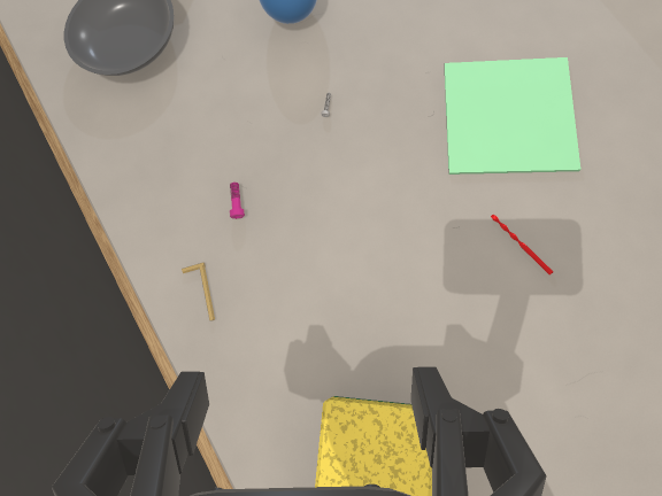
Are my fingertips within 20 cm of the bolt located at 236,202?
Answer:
yes
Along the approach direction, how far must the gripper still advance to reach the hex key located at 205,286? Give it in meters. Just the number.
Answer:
0.127
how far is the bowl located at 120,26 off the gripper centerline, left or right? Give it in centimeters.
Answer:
left 14.9
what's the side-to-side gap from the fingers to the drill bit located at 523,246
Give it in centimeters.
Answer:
right 12.2
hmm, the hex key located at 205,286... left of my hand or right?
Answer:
left
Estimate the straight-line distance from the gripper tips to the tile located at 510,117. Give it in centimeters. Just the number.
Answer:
22.2
